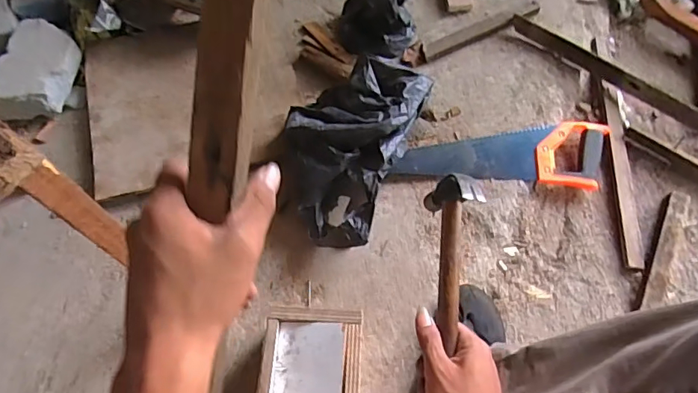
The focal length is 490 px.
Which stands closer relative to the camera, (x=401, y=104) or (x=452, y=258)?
(x=452, y=258)

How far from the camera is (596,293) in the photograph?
30.00 inches

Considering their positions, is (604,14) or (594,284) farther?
(604,14)

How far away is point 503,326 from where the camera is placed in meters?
0.742

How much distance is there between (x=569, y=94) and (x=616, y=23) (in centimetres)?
21.9

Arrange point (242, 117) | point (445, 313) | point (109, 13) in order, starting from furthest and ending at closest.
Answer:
point (109, 13) → point (445, 313) → point (242, 117)

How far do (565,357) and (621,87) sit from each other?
0.588m

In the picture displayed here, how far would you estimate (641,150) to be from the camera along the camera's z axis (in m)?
0.860

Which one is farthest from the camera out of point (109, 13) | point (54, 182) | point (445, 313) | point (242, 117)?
point (109, 13)

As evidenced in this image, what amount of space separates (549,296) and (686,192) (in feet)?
1.006

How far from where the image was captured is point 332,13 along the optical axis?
1.017 meters

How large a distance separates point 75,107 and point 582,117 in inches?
37.02

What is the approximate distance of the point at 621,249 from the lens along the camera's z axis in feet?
2.585

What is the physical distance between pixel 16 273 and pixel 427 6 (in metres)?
0.883

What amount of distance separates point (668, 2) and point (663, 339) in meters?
0.855

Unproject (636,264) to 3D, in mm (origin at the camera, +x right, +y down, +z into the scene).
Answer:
(451, 107, 771)

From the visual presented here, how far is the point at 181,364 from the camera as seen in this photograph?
25.4 centimetres

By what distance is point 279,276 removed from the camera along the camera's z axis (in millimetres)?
757

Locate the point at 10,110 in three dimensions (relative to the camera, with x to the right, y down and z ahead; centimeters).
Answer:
(-58.2, -14.8, 84.3)

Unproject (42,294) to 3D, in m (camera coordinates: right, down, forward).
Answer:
(-0.465, 0.149, 0.746)

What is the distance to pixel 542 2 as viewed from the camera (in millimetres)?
1003

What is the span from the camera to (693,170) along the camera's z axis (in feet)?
2.733
